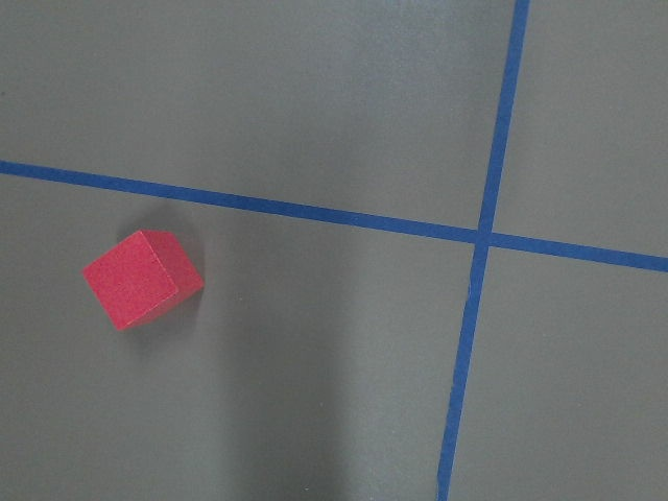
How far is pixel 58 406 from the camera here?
0.383 meters

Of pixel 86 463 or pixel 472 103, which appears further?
pixel 86 463

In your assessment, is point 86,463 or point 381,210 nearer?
point 381,210

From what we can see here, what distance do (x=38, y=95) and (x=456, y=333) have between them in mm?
372

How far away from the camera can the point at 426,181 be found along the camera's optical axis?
1.165ft

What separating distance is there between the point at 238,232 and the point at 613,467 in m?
0.327

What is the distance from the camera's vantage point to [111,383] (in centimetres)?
37.9

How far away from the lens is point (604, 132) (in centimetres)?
34.4

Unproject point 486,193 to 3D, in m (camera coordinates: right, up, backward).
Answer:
(0.111, 0.040, -0.352)

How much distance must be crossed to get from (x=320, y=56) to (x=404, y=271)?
17.2 cm

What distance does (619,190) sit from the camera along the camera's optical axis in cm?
34.4

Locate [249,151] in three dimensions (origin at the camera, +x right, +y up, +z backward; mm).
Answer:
(-64, 73, -365)

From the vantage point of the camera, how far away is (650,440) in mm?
348

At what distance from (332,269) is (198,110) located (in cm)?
15.8

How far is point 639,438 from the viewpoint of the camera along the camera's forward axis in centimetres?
34.9

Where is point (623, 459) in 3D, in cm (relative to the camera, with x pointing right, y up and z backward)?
(21.1, -15.4, -35.0)

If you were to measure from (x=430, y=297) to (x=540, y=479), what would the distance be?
157 millimetres

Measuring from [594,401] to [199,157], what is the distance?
0.344m

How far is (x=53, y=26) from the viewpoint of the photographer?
0.374 metres

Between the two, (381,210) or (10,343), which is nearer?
(381,210)

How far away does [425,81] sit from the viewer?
353 mm
